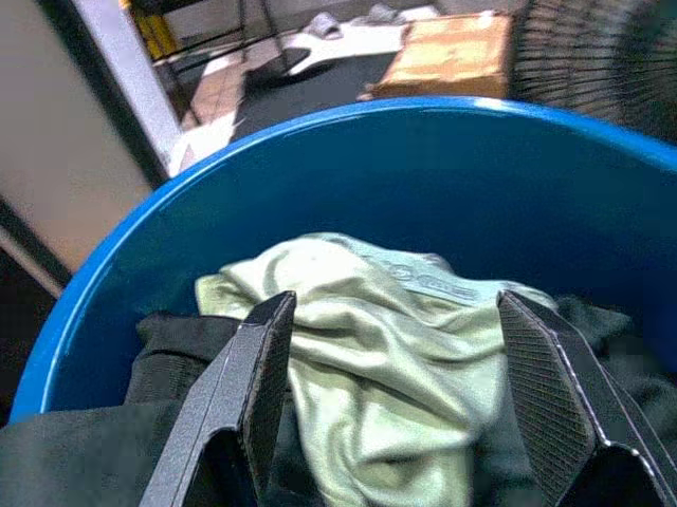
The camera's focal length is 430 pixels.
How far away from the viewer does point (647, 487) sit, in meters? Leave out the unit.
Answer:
0.064
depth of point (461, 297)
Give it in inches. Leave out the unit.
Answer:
9.6
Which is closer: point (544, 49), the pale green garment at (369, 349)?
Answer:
pale green garment at (369, 349)
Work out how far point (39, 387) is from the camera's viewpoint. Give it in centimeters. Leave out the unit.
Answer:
15.9
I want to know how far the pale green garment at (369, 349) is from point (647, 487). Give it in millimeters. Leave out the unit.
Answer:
130
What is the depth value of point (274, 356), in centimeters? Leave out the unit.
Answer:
8.9
